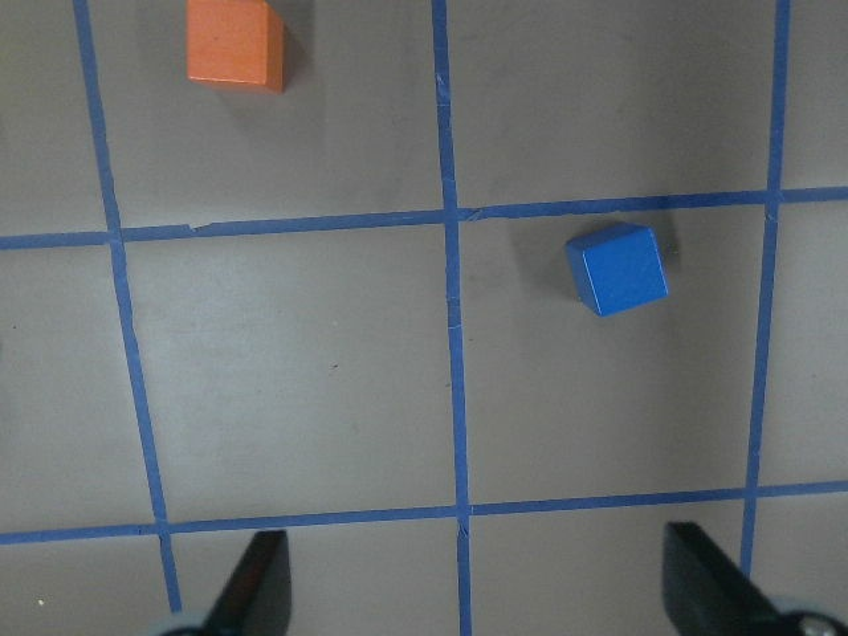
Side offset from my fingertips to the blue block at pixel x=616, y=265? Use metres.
right by 0.113 m

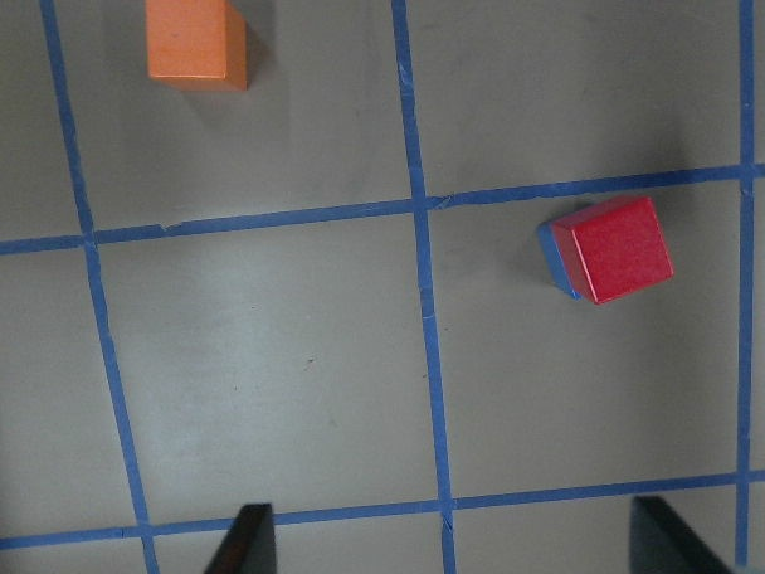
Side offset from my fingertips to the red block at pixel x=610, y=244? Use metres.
right by 0.107 m

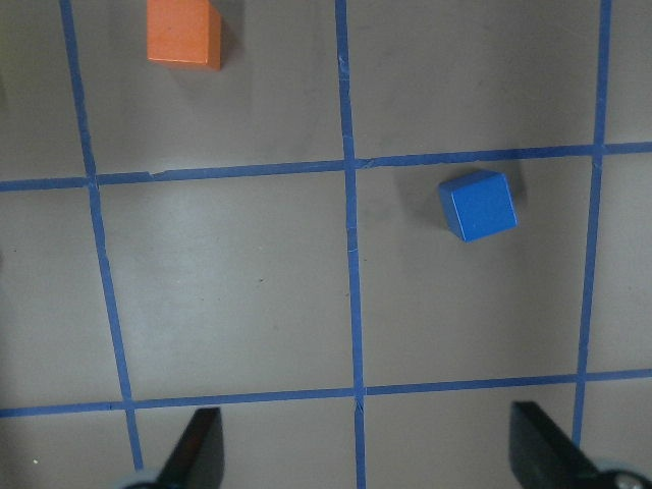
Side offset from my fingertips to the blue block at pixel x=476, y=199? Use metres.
right by 0.114 m

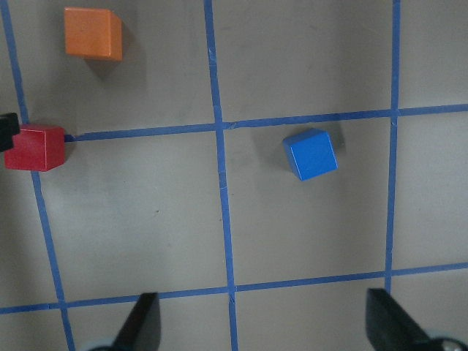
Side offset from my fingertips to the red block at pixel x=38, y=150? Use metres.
left by 0.243 m

